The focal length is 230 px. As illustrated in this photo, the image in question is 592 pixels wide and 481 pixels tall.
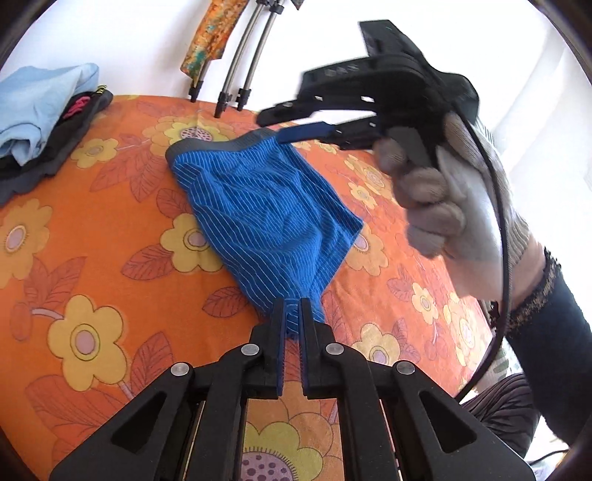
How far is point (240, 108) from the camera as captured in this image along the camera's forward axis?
1.391 ft

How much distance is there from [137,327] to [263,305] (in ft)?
0.314

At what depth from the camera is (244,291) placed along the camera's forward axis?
0.166 metres

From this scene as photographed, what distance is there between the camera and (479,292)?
0.122 m

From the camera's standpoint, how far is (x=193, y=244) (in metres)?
0.189

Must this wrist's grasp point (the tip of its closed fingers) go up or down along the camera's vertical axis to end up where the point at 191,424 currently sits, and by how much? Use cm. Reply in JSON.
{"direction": "down", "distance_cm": 2.1}

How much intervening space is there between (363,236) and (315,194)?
94 mm

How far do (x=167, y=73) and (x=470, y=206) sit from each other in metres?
0.533

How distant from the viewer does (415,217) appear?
5.61 inches

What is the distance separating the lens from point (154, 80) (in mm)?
314

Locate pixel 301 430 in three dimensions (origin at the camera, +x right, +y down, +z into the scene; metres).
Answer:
(0.007, 0.136, 0.127)

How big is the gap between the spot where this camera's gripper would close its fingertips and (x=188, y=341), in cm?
7.9

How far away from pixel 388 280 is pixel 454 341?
17.0cm

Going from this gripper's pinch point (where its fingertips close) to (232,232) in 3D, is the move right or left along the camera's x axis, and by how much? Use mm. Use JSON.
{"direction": "left", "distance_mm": 50}

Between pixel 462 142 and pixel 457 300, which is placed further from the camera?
pixel 457 300

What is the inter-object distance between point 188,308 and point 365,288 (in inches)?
7.43

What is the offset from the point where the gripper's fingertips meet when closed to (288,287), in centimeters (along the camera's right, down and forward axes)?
(-0.2, -0.4, 3.7)

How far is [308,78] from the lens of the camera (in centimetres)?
12.1

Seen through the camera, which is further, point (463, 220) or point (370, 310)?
point (370, 310)

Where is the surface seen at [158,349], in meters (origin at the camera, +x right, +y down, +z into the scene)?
(-0.090, 0.071, 0.124)

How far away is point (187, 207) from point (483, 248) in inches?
10.05

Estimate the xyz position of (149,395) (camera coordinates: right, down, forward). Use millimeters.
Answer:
(-44, 46, 48)

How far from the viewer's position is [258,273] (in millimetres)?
168

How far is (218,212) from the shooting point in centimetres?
19.3

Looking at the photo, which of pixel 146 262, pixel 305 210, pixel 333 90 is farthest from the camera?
pixel 305 210

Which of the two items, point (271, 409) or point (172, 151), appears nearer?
point (271, 409)

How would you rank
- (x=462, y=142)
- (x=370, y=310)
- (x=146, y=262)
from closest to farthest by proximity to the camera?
1. (x=462, y=142)
2. (x=146, y=262)
3. (x=370, y=310)
